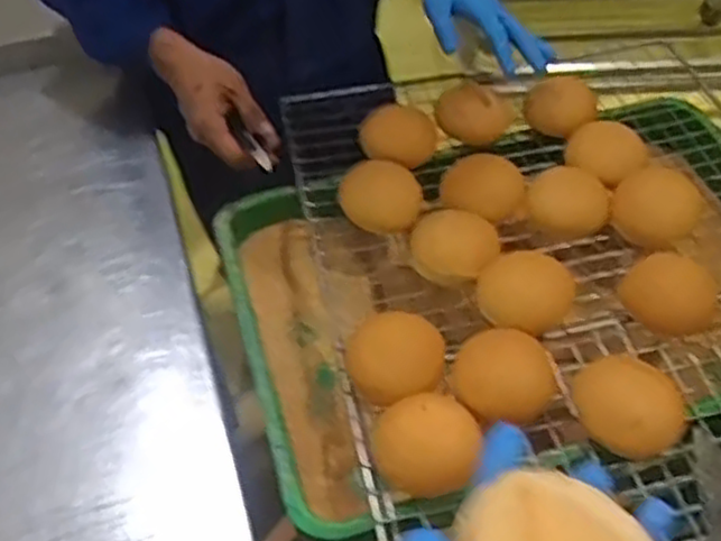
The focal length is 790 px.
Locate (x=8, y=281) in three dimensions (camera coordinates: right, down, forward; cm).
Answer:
(-35.9, 1.1, 83.0)

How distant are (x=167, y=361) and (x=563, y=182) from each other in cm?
45.9

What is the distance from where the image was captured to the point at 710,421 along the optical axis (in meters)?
0.676

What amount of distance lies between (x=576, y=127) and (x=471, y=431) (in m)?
0.436

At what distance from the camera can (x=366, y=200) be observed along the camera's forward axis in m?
0.860

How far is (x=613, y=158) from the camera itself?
89.0 centimetres

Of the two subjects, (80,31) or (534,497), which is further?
(80,31)

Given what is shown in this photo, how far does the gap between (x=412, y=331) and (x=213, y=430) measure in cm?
19.3

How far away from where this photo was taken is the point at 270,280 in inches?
35.36

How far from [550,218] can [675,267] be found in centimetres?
16.8

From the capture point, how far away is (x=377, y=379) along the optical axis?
0.698 metres

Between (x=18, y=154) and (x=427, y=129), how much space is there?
49.1 centimetres

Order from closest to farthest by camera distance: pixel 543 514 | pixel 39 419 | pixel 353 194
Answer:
pixel 543 514, pixel 39 419, pixel 353 194

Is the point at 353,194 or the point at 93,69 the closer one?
the point at 353,194

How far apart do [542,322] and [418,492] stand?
0.729 feet

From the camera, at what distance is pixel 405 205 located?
33.85 inches

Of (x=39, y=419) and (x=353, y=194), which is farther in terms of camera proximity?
(x=353, y=194)

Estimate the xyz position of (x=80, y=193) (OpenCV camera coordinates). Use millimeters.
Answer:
(-314, -86, 908)

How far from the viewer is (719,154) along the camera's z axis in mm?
894

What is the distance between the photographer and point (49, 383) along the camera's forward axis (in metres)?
0.745

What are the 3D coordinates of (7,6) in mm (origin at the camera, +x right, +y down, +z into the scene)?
(-471, -353, 1086)

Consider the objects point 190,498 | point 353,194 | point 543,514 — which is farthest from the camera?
point 353,194

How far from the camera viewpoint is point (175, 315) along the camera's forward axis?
776 mm
